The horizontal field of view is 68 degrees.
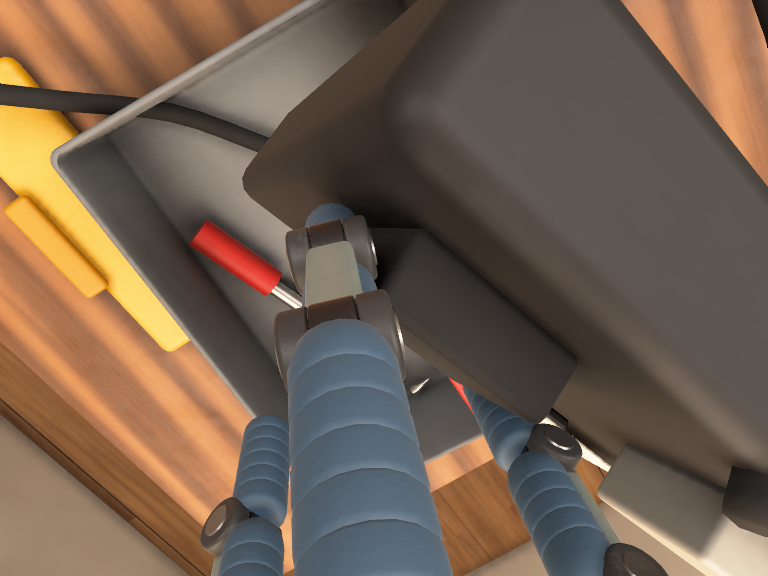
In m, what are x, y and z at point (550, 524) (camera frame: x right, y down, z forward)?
(0.039, 0.055, 0.132)

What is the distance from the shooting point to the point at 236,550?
141 mm

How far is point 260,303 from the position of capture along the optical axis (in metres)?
0.441

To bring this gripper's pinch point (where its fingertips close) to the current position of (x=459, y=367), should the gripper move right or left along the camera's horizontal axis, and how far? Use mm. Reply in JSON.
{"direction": "right", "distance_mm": 24}

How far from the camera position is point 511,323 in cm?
14.2

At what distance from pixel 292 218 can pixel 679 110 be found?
173 millimetres

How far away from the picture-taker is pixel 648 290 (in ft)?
0.386

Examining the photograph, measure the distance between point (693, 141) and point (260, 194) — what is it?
0.179 meters

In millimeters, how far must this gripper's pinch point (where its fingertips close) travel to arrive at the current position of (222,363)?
223

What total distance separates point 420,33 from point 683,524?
177 millimetres

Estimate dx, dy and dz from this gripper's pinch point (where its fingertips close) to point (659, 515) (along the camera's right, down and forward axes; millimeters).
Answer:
(100, 53, 23)

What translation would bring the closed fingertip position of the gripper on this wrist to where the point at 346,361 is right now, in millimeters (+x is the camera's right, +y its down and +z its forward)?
(1, -17, -102)

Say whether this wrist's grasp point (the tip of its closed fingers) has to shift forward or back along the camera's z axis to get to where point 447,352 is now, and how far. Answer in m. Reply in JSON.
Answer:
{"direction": "back", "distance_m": 0.037}

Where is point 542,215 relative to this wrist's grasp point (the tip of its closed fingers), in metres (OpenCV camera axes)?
(0.035, -0.040, -0.067)

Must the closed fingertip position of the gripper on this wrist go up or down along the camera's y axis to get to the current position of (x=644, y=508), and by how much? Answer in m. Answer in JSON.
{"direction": "down", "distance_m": 0.052}

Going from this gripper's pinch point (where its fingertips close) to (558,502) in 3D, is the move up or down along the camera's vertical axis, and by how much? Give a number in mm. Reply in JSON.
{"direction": "down", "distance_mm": 25}

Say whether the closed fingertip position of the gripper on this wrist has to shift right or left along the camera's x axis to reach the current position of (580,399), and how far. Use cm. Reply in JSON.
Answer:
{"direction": "right", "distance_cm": 7.7}

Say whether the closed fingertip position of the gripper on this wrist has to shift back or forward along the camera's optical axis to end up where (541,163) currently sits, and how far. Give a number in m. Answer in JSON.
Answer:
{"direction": "back", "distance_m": 0.069}

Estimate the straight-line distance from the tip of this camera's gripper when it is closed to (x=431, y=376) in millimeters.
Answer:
318

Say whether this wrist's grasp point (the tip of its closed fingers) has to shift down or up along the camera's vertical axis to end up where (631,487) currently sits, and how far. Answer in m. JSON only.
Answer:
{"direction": "down", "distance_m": 0.048}
